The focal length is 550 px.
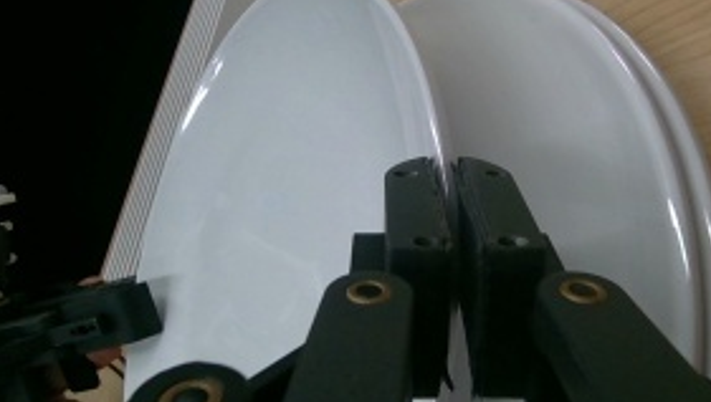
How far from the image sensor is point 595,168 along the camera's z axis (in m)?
0.105

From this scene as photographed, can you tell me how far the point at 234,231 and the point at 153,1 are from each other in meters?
0.997

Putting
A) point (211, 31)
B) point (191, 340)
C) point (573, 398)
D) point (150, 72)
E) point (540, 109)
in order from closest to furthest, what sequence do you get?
point (573, 398) → point (540, 109) → point (191, 340) → point (211, 31) → point (150, 72)

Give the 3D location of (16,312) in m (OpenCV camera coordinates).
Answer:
(-0.164, 0.054, 0.283)

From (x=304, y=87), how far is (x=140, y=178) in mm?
469

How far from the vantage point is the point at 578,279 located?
2.75 inches

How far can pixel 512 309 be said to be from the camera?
0.242 ft

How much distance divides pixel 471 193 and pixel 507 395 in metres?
0.031

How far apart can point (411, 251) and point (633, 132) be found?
5.2cm

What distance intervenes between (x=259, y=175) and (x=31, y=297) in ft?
0.528

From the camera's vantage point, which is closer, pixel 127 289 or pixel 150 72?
pixel 127 289

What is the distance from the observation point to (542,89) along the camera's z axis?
0.139 metres

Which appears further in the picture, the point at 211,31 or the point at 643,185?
the point at 211,31

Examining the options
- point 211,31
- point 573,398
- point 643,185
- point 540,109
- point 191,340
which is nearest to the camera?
point 573,398

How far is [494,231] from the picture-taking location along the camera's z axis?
75 mm

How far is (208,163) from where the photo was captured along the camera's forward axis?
0.228 metres

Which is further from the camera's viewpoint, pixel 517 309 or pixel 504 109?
pixel 504 109

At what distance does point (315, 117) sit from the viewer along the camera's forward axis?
18.6cm

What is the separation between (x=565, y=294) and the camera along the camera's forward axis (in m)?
0.068

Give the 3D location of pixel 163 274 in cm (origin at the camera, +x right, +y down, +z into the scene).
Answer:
(-8.0, 3.0, 24.0)

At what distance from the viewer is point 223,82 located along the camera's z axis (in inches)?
8.50

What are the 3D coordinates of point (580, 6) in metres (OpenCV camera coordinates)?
(0.061, -0.053, 0.142)

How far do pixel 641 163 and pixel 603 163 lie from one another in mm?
10
